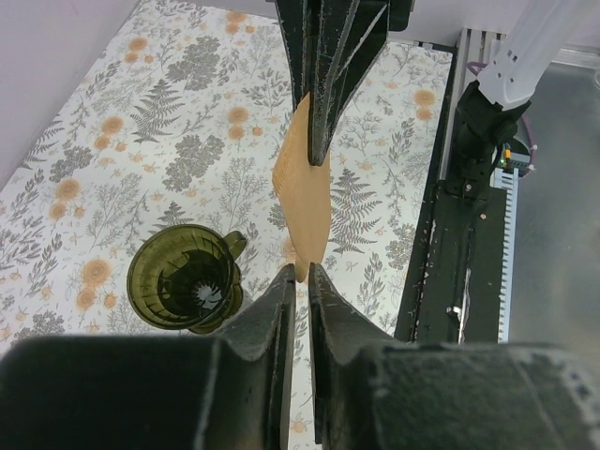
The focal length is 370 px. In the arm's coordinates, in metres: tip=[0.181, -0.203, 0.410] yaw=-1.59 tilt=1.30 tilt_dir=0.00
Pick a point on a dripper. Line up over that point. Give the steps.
Dripper: pixel (185, 279)
Going straight down, the gripper lands at: (323, 359)
Gap right in the picture ≈ -0.151 m
Gap up in the picture ≈ 0.075 m
Picture right, in the arm's axes = (cos(yaw), sin(yaw)) = (cos(-1.59), sin(-1.59)) = (-0.019, -1.000)
Picture up, in the arm's axes = (-sin(yaw), cos(yaw)) = (1.000, -0.019)
Move = gap right × picture right + gap up × picture up = -0.151 × (-0.019, -1.000) + 0.075 × (1.000, -0.019) = (0.078, 0.150) m
Target = tip + move = (0.181, -0.203) + (0.078, 0.150) = (0.259, -0.053) m
Length of the move = √(0.078² + 0.150²) = 0.169 m
Lined up to begin with (within 0.02 m)? 0.169 ≥ 0.02, so no
